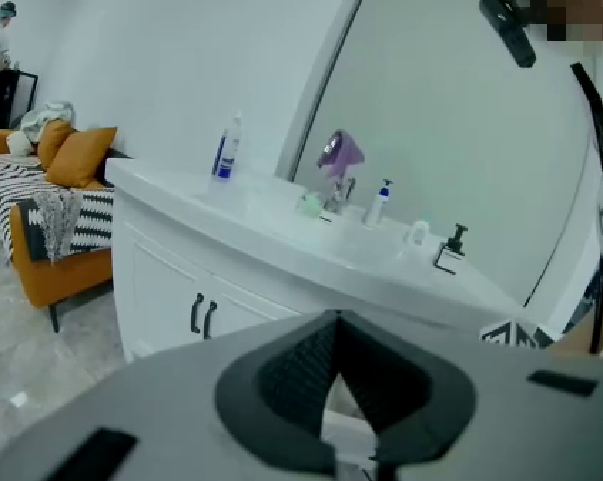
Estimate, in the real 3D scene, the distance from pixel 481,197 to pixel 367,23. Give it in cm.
It's about 104.6 cm.

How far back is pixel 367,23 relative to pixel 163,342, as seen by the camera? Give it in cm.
Approximately 11.1 cm.

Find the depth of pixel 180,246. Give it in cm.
Around 45.7 cm.

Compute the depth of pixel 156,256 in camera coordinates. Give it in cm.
I'd estimate 48.7 cm.

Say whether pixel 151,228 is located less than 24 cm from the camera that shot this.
No.

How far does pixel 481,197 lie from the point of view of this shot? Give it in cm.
79.5 cm or so.

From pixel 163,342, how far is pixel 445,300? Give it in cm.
They're about 72.4 cm apart.

